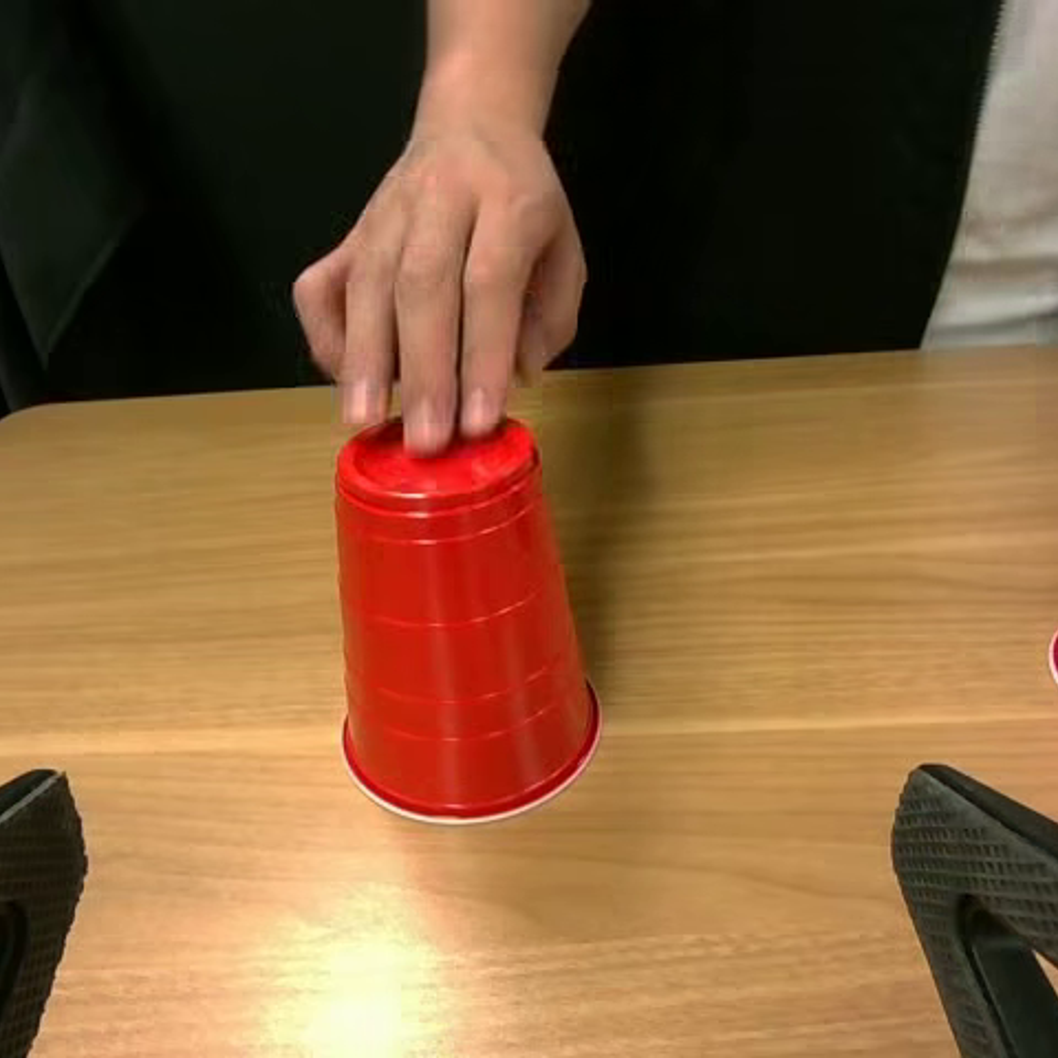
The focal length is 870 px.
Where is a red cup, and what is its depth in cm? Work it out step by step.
Location: (474, 710)
Edge pixels: (461, 441), (474, 820)
Size in pixels = sqrt((474 - 461)**2 + (820 - 441)**2) = 379 px
Actual size ~ 12.4 cm
Distance = focal length * actual size / size in pixels = 870 * 12.4 / 379 = 28.5 cm
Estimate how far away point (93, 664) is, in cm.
37.0
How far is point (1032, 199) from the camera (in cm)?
57.7
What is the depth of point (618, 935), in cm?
24.3
